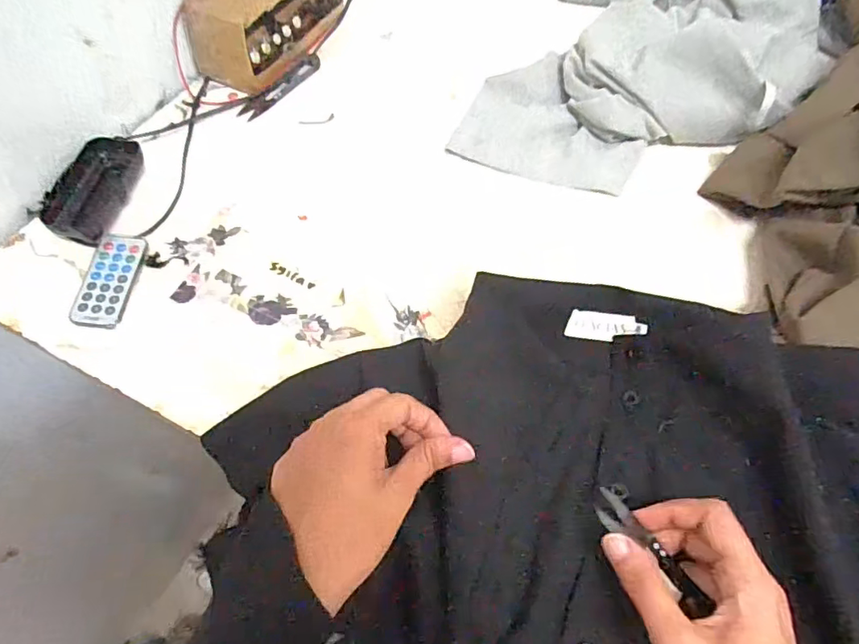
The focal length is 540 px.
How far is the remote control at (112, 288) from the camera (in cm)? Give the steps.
Opposite edges: (127, 237), (90, 327)
Physical span across the line of sight ~ 7.9 cm
Span in pixels = sqrt((127 - 90)**2 + (327 - 237)**2) = 97 px
Distance = focal length * physical span / span in pixels = 540 * 7.9 / 97 = 44.0 cm
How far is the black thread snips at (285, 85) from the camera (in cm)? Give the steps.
Opposite edges: (240, 115), (320, 60)
Physical span across the line of sight ~ 10.1 cm
Span in pixels = sqrt((320 - 240)**2 + (115 - 60)**2) = 97 px
Distance = focal length * physical span / span in pixels = 540 * 10.1 / 97 = 56.2 cm
